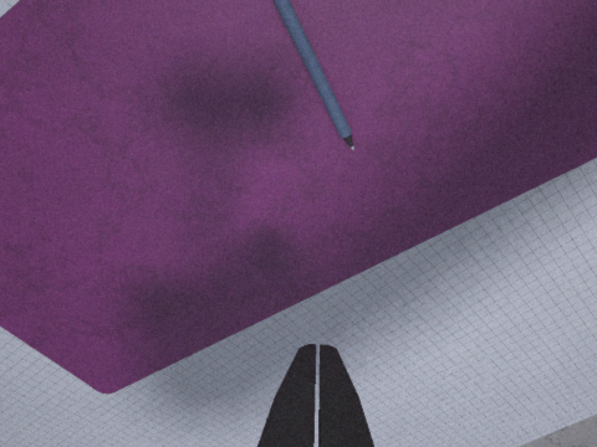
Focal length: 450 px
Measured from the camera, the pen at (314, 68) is 0.23 m away.
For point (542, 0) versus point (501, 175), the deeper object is point (501, 175).
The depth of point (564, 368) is 0.37 m.
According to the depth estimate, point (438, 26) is 0.22 m from the camera.
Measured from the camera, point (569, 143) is 0.26 m away.
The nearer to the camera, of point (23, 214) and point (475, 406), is point (23, 214).
